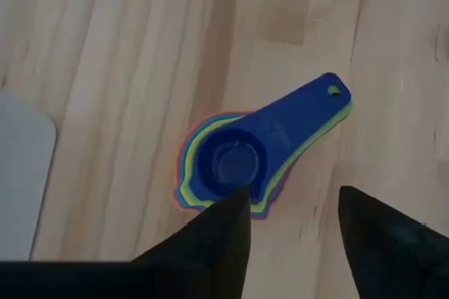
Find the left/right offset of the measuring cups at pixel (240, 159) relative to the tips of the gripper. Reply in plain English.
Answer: Just about 3.3 cm to the left.
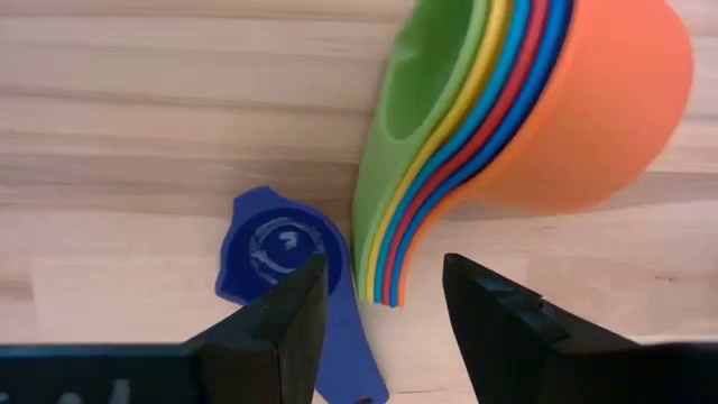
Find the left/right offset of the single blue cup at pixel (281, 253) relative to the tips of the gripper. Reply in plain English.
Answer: Just about 4.4 cm to the left.
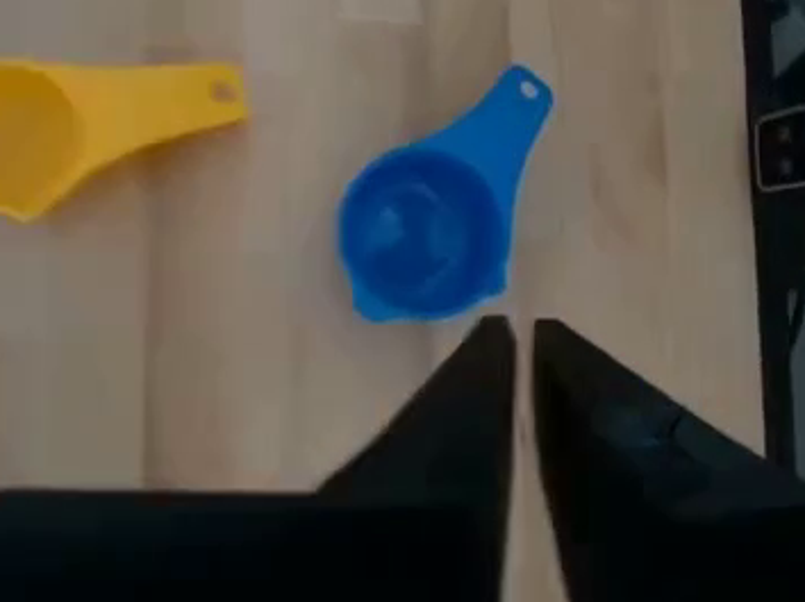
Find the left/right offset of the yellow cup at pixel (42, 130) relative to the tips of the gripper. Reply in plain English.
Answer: Just about 20.3 cm to the left.
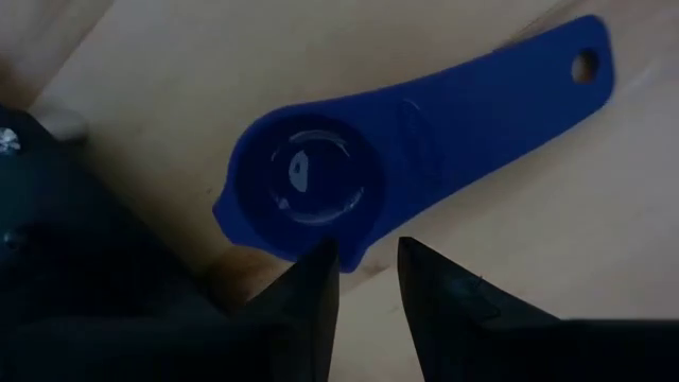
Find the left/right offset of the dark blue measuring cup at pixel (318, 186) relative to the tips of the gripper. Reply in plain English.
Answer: Just about 1.8 cm to the left.
